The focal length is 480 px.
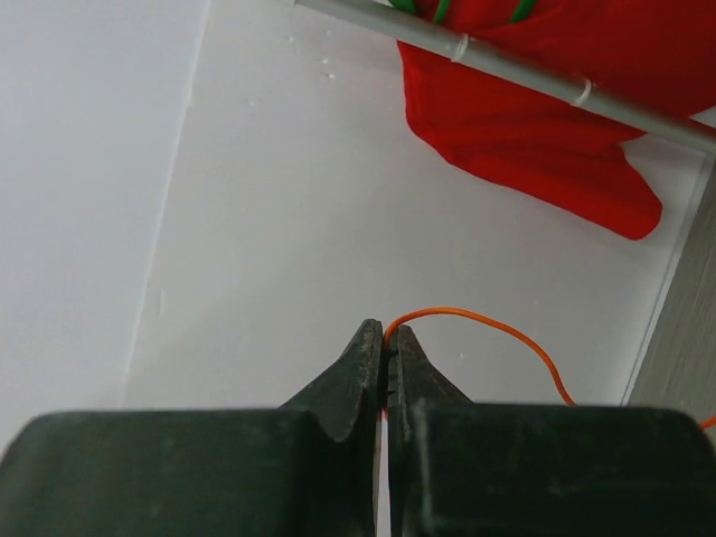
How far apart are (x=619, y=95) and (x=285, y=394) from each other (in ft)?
1.46

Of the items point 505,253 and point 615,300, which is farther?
point 615,300

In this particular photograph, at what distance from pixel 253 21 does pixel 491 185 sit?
29.3 cm

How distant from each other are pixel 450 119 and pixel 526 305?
24.5 centimetres

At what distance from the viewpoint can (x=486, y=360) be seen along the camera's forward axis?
0.57 metres

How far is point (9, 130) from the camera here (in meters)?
0.45

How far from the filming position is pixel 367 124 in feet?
1.64

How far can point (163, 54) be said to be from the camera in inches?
18.01

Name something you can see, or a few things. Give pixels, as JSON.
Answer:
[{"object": "single orange cable", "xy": [481, 318]}]

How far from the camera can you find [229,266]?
50.5cm

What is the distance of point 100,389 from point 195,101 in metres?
0.30

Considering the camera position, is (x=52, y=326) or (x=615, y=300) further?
(x=615, y=300)

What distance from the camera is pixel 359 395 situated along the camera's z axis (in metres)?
0.09

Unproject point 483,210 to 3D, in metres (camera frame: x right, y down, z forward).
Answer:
(0.142, -0.065, 0.537)

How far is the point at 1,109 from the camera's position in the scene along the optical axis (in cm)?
44.7

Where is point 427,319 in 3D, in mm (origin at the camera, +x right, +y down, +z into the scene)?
(81, 59, 553)

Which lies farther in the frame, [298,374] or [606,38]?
[298,374]

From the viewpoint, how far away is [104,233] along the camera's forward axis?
1.575 feet
